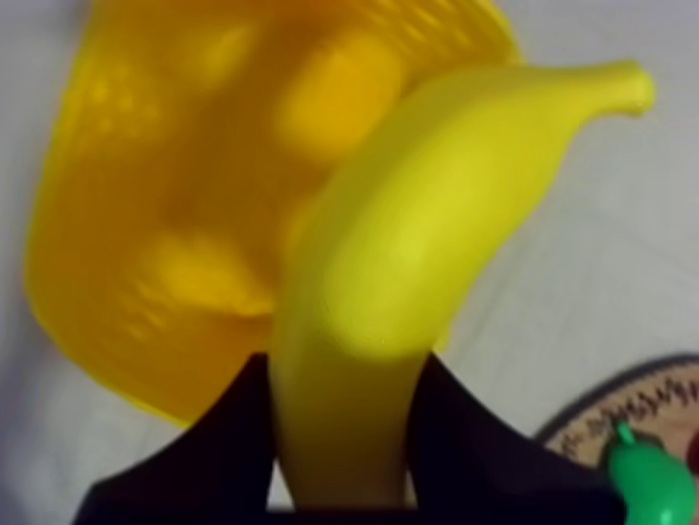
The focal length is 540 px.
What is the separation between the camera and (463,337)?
336 mm

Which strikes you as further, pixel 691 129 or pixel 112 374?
pixel 691 129

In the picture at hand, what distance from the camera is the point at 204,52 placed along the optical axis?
11.50 inches

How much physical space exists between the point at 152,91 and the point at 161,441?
22.7 centimetres

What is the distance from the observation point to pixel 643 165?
32.9 centimetres

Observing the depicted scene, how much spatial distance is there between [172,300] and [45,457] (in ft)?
0.59

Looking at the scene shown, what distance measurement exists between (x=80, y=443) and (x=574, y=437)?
0.35 metres

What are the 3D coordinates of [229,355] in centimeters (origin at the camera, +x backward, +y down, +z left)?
(-29.2, 5.2, 6.6)

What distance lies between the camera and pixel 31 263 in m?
0.21

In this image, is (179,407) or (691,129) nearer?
(179,407)

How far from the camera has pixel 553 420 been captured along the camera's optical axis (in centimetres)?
34.5

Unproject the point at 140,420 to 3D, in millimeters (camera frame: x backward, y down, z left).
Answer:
(-337, 108, 142)

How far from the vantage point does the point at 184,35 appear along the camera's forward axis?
0.891 ft

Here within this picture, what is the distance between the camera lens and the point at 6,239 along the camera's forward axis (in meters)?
0.32

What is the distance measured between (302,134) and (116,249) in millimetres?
124

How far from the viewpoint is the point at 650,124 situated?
0.33 m

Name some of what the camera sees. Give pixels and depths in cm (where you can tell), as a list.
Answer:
- yellow basket [130, 252]: 28.0 cm
- banana [451, 238]

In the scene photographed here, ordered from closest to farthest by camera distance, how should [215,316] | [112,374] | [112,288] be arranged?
[112,374], [112,288], [215,316]
